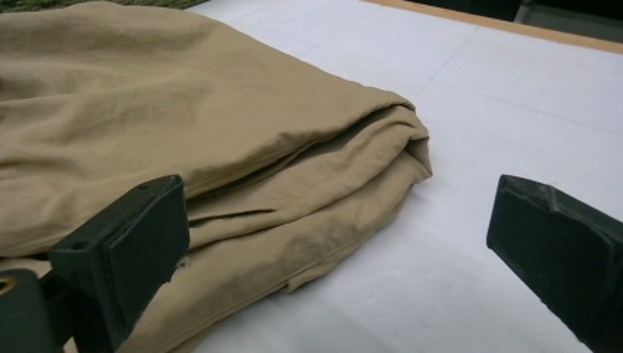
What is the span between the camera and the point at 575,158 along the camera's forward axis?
203mm

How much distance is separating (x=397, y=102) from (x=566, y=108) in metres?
0.146

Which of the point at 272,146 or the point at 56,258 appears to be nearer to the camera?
the point at 56,258

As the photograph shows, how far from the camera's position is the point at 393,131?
0.616 feet

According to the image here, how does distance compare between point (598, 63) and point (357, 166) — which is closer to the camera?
point (357, 166)

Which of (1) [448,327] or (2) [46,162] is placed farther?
(2) [46,162]

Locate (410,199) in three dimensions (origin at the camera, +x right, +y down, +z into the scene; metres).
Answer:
(0.056, 0.013, 0.180)

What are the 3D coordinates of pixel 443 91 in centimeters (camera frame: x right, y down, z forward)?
(10.7, -6.9, 25.9)

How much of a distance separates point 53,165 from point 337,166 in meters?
0.163

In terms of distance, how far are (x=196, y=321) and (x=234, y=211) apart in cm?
5.4

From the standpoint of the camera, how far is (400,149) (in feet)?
0.598

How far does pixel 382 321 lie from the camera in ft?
0.436

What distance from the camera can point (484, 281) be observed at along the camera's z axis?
14.5 centimetres

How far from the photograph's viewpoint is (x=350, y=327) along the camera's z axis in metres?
0.131

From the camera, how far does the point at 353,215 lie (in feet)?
0.510

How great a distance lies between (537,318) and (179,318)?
5.61 inches

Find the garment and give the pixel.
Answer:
[184,111]

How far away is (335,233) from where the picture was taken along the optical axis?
15.1 centimetres
